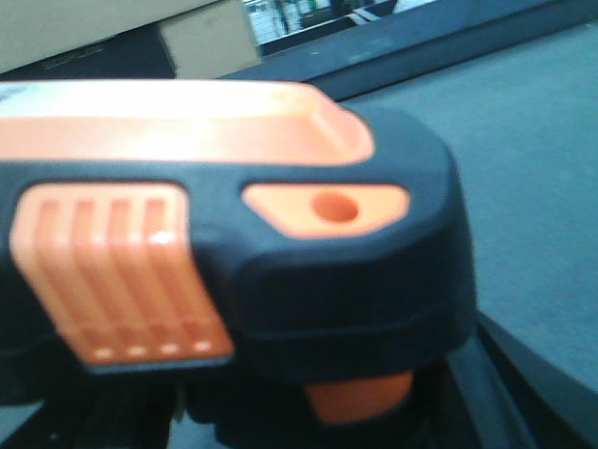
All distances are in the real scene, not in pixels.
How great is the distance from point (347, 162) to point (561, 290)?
23.7cm

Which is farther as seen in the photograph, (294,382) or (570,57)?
(570,57)

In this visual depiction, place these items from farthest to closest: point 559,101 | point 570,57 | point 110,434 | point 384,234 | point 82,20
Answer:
point 82,20 → point 570,57 → point 559,101 → point 110,434 → point 384,234

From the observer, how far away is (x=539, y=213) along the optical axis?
324 millimetres

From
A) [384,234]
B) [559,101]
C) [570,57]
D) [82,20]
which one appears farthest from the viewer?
[82,20]

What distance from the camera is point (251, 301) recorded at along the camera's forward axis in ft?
0.190

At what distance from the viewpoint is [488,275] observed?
286 millimetres

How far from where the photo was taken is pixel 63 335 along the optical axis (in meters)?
0.061

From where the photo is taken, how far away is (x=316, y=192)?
6.2 cm

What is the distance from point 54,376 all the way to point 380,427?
0.057 m

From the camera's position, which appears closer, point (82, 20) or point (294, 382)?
point (294, 382)

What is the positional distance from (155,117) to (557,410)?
2.71 inches

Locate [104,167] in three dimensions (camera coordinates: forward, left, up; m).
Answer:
(0.061, 0.024, 0.007)

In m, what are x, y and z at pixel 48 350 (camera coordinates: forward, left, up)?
(0.062, 0.032, -0.016)

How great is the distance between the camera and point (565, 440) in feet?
0.210

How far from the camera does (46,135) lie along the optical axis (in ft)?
0.211

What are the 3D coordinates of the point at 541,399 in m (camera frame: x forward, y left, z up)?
(0.069, -0.034, -0.025)

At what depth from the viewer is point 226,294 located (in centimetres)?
5.8

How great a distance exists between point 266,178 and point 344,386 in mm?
43

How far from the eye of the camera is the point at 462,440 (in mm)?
79

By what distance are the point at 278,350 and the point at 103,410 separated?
4.1 cm

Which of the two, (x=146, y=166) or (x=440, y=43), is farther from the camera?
(x=440, y=43)

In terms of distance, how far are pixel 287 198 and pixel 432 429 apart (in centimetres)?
5.7
